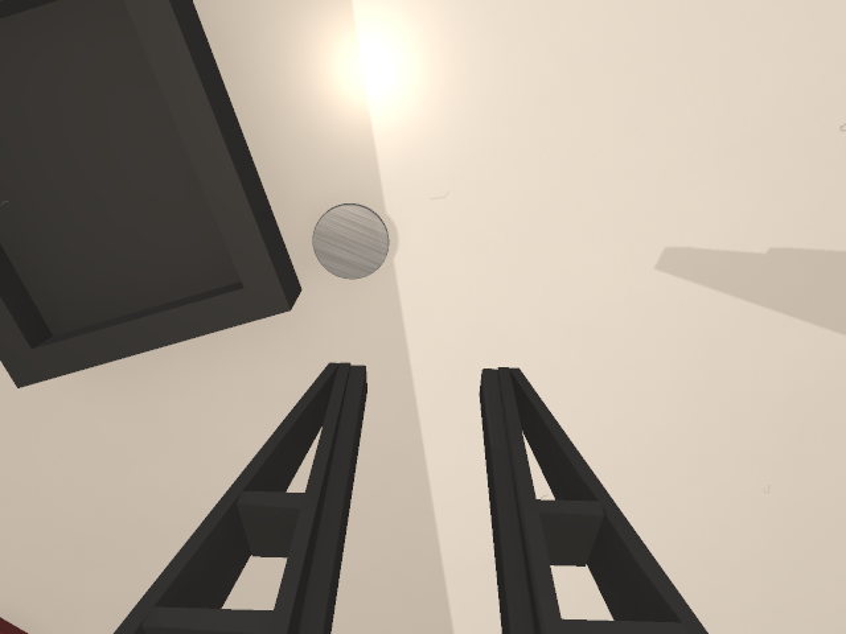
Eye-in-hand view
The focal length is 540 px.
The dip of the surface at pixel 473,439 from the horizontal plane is 0°.
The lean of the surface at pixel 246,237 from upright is 90°.
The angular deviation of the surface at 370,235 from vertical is 90°.
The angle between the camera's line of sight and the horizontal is 70°.
